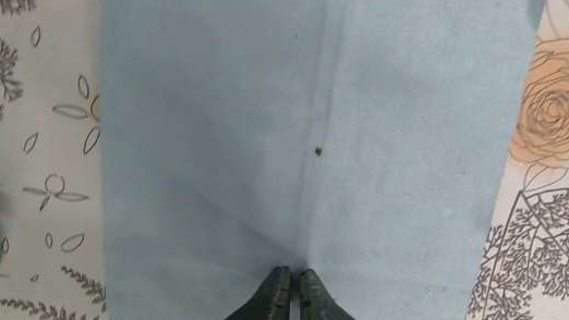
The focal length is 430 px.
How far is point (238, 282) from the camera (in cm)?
15.3
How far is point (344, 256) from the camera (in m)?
0.151
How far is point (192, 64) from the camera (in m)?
0.133
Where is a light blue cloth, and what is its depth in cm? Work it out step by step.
Location: (247, 66)
Endpoints: (104, 154), (505, 154)
Apparent span = 505 - 104 = 401 px
Actual span ≈ 13.4 cm
Depth = focal length × actual span / apparent span = 430 × 13.4 / 401 = 14.4 cm
